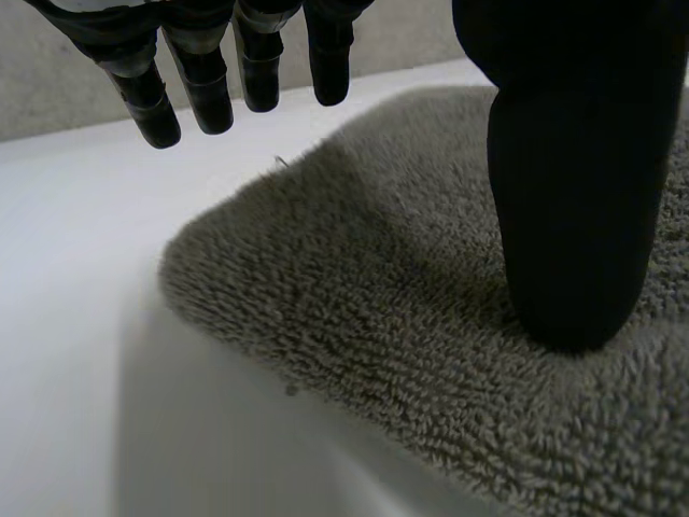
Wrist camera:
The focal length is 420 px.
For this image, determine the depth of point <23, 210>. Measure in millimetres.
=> Roughly 435 mm.
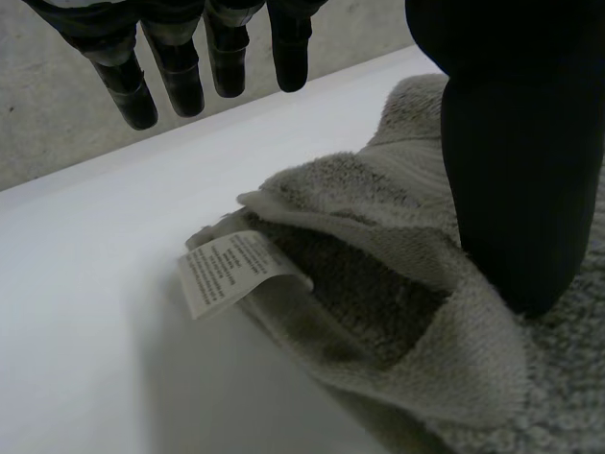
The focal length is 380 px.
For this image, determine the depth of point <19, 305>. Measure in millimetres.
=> Roughly 356 mm.
